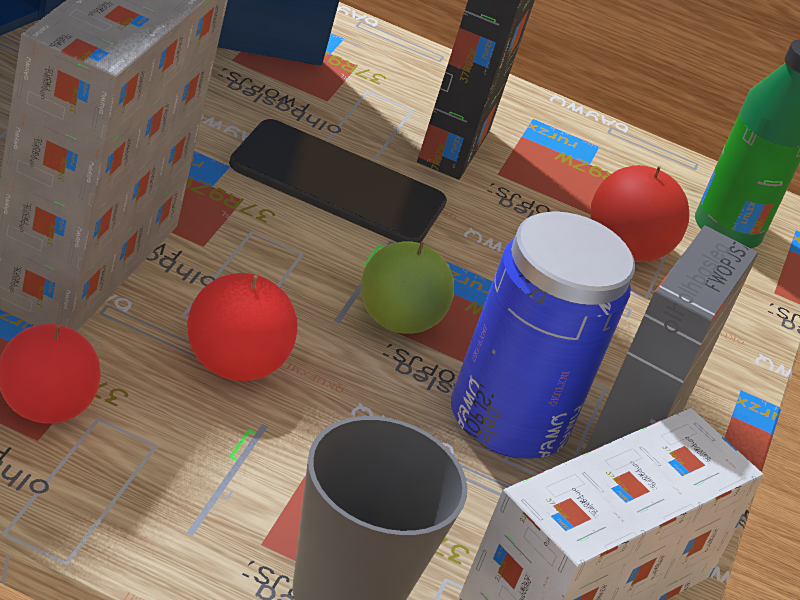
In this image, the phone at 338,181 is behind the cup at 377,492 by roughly 0.3 meters.
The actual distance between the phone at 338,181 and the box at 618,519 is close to 0.4 meters.
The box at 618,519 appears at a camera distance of 1.0 meters.
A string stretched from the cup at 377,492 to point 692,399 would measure 0.3 meters.
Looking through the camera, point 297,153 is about 1.4 meters away.
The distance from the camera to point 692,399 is 1.3 meters.
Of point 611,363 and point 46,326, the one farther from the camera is point 611,363.
